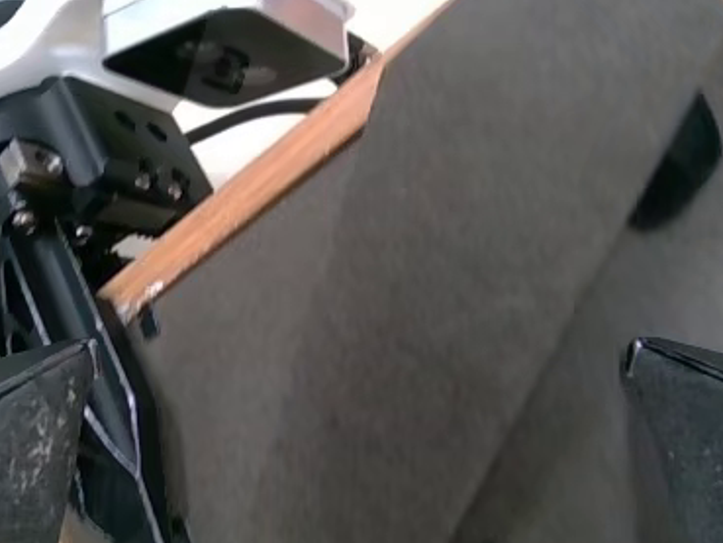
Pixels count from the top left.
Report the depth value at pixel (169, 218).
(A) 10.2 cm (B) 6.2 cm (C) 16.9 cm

C

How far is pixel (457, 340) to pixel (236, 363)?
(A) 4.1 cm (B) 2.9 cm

A

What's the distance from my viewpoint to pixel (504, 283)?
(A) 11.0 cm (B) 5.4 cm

A

